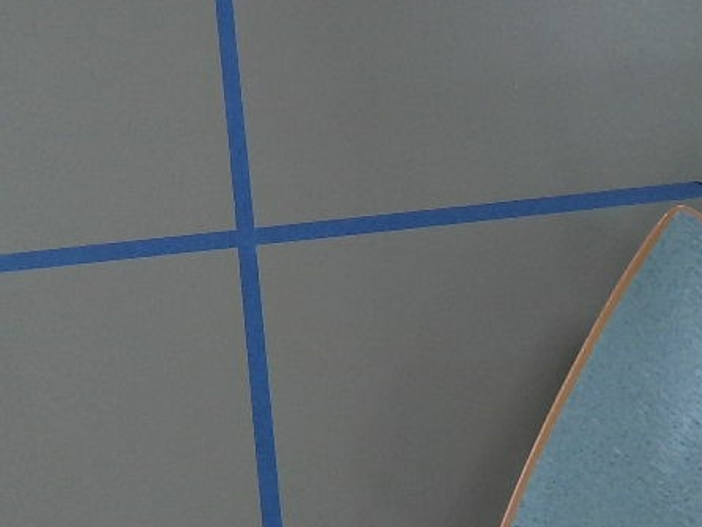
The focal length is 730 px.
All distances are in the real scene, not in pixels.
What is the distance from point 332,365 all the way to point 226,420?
0.206 feet

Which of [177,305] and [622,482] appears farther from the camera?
[177,305]

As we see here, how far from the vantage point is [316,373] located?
39.7cm

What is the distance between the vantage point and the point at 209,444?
1.271 feet

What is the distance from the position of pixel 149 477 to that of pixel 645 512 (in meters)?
0.247

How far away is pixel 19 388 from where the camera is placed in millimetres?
391

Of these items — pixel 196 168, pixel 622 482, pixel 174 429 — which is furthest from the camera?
pixel 196 168

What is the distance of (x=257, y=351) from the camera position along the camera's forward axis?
0.400 m

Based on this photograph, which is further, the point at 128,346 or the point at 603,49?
the point at 603,49

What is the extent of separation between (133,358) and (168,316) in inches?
1.12

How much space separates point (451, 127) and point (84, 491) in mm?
283

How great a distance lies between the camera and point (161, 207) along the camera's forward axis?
16.31 inches

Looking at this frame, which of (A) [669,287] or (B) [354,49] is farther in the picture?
(B) [354,49]

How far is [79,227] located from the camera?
0.410 m

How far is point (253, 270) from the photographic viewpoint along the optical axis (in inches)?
16.09

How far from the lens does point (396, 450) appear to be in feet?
1.276

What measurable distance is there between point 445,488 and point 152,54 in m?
0.297

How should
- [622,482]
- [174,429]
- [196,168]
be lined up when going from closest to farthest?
1. [622,482]
2. [174,429]
3. [196,168]

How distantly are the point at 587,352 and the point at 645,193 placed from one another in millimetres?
132

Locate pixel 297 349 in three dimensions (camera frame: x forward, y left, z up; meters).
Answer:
(0.399, 0.029, -0.047)

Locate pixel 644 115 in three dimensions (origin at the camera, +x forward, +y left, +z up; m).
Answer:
(0.435, -0.177, 0.089)

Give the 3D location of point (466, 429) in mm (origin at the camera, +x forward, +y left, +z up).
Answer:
(392, -62, -90)

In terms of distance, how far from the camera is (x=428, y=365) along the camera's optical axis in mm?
399
